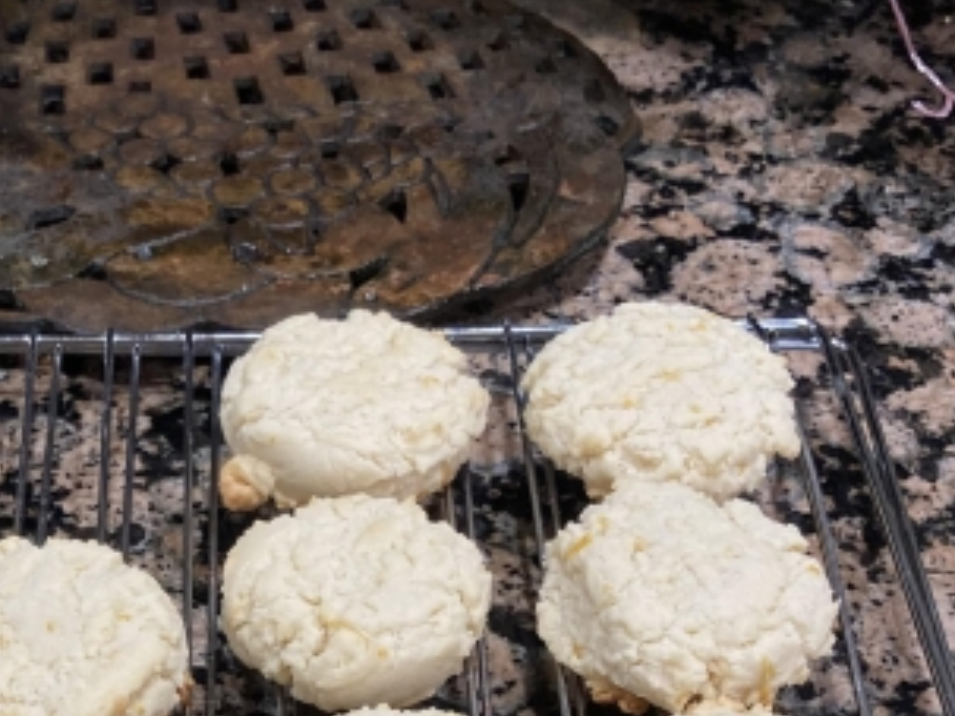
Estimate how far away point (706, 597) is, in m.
0.39
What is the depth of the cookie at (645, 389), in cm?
43.3
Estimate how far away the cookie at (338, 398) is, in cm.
43.3
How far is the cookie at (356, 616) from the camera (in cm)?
39.2
